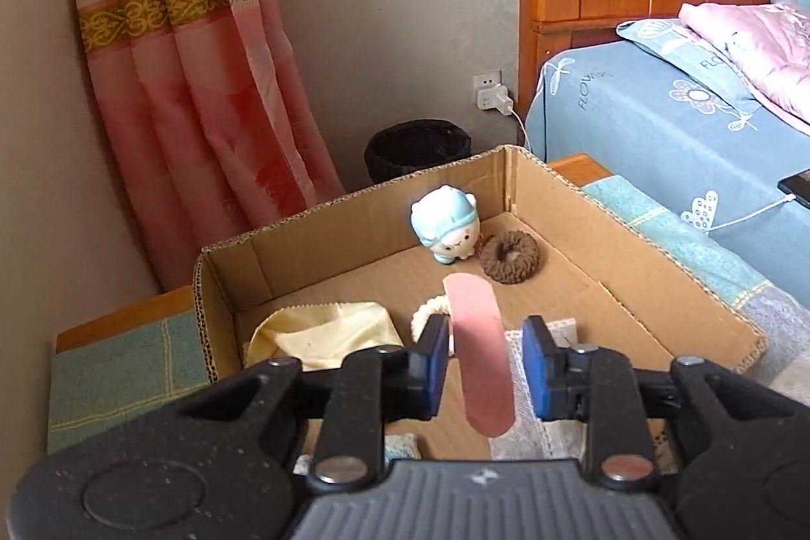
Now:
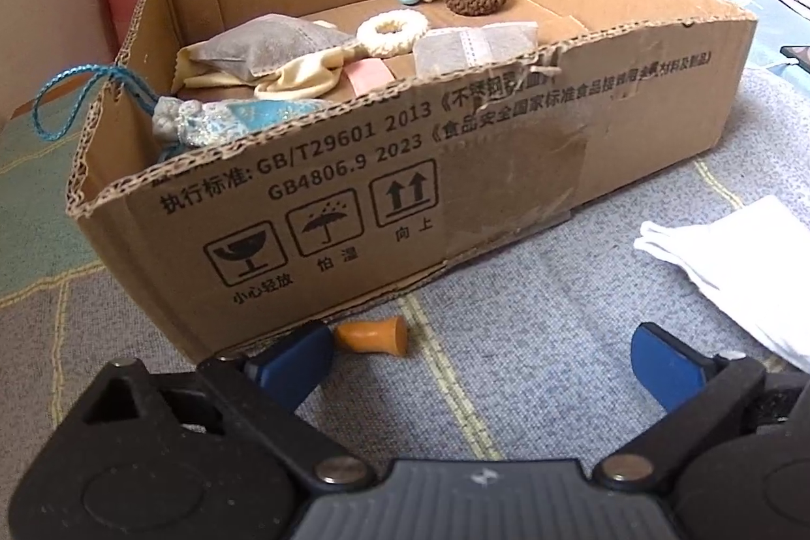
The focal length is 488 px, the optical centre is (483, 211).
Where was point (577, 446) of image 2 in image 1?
out of view
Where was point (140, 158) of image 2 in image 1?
hidden
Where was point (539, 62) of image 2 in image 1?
hidden
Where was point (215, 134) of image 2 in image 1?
hidden
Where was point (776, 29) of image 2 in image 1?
[771, 154]
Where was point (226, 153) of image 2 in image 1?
out of view
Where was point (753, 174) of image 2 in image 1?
hidden
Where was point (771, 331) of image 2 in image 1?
out of view
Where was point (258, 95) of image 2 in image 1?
hidden
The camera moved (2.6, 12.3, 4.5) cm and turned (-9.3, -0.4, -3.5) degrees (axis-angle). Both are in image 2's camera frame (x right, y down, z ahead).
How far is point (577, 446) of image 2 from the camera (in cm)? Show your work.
Match in image 1: out of view, so can't triangulate
Depth ≈ 13.2 cm
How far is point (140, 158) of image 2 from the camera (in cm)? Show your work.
Match in image 1: hidden, so can't triangulate
Depth ≈ 14.2 cm
